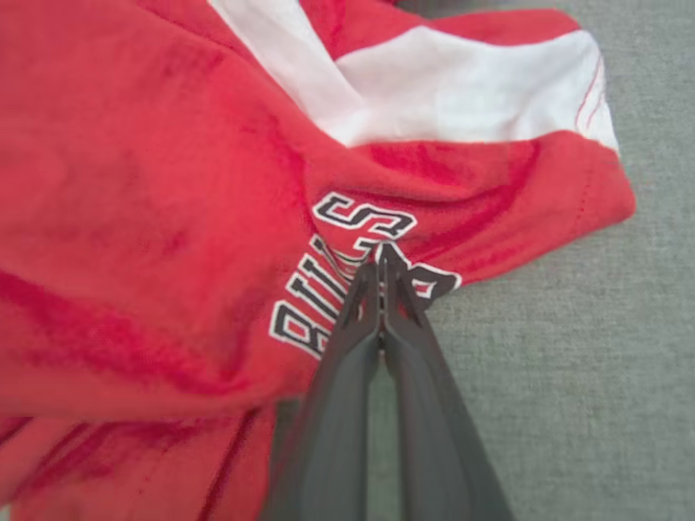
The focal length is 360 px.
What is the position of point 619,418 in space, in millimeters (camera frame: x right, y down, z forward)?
(79, 47, 95)

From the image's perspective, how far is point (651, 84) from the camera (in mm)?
118

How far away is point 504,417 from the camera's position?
0.337 ft

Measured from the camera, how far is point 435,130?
0.109 metres

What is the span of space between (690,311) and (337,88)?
5.26 inches

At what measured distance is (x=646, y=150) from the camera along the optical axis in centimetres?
11.1

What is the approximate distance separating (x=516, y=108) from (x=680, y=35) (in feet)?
0.298

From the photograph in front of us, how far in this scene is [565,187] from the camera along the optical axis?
0.099 metres

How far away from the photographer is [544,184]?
10.1cm

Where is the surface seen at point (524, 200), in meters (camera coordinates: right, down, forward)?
(0.054, -0.018, 0.103)

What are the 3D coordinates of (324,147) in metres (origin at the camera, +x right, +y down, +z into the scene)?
(-0.007, -0.035, 0.110)

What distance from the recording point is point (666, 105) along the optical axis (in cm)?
11.4

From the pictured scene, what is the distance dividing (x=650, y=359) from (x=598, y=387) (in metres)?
0.018

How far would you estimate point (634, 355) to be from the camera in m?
0.097

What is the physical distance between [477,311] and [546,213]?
0.037m

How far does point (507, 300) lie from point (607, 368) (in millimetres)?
35

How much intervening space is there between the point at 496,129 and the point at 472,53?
0.027 meters

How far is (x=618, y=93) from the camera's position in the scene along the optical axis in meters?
0.120
